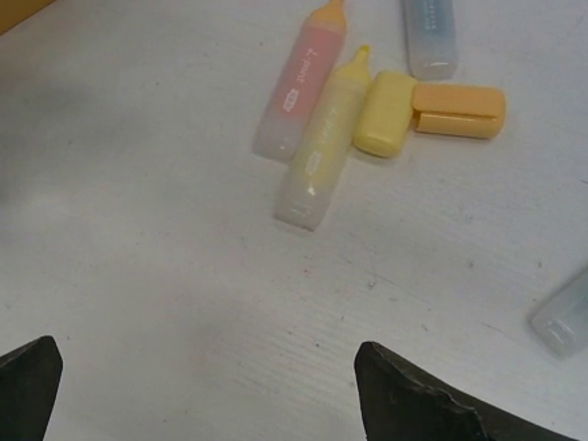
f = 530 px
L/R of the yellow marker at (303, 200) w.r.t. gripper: right
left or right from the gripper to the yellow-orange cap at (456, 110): right
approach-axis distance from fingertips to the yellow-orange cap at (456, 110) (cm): 14.5
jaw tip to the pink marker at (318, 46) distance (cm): 19.7
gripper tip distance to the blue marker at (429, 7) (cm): 23.0
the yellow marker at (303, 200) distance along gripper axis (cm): 11.6
